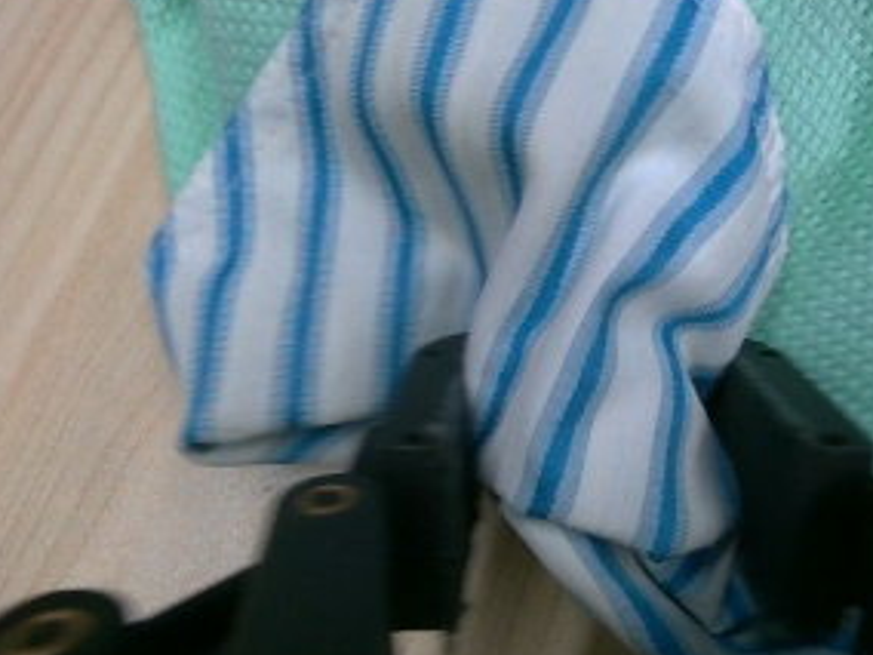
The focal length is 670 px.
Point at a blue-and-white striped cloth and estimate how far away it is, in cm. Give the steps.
Position in the image: (493, 170)
Edges: (185, 385), (750, 318)
Size in pixels = sqrt((750 - 185)**2 + (385 - 318)**2) = 569 px
True size ~ 7.6 cm
Depth = focal length * true size / size in pixels = 670 * 7.6 / 569 = 8.9 cm
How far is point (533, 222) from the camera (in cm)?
8.0
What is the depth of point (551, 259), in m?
0.080
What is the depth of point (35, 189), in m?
0.122
